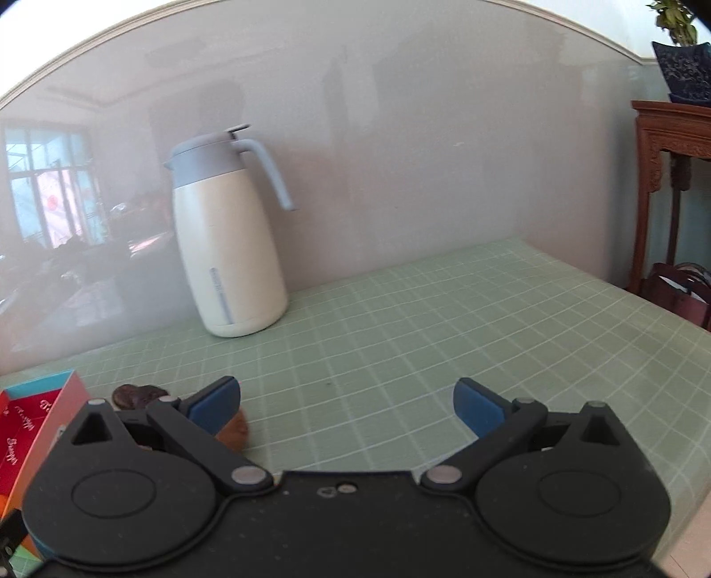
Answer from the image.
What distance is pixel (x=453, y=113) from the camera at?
around 0.505 meters
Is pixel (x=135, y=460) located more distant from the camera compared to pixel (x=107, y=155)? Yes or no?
no
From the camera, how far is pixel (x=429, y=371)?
around 0.306 meters
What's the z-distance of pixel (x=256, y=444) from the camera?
around 0.254 meters
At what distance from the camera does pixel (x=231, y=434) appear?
around 0.225 meters
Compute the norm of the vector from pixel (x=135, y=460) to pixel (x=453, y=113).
around 0.632 meters
